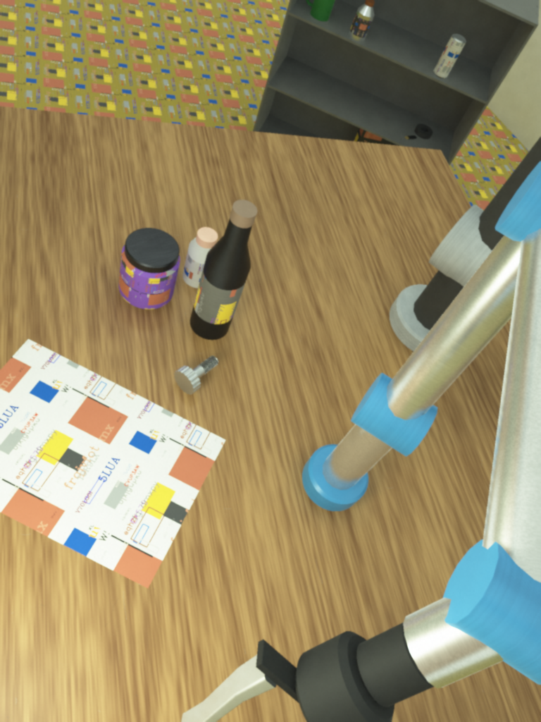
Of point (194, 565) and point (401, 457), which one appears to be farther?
point (401, 457)

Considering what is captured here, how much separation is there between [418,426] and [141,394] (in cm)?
37.4

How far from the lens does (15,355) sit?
30.23 inches

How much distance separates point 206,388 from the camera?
2.685 feet

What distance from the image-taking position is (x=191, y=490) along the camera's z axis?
73.2cm

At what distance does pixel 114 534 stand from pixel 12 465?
0.146 metres

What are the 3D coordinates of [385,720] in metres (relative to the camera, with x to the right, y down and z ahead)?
(0.080, 0.248, 0.405)

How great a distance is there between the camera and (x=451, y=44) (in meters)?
1.986

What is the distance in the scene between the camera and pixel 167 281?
0.823 m

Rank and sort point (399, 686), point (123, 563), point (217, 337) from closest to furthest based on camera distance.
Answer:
1. point (399, 686)
2. point (123, 563)
3. point (217, 337)

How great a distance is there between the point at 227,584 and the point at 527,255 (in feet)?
1.582

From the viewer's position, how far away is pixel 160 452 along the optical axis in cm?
74.8

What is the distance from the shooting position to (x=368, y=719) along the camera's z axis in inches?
15.56

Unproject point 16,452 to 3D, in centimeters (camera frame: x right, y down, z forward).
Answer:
(-30.3, 10.9, 69.9)

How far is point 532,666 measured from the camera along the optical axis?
36.2 cm

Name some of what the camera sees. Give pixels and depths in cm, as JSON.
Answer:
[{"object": "bottle", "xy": [198, 255], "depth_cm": 85.8}]

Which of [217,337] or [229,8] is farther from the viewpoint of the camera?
[229,8]

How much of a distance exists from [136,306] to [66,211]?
21.5 centimetres
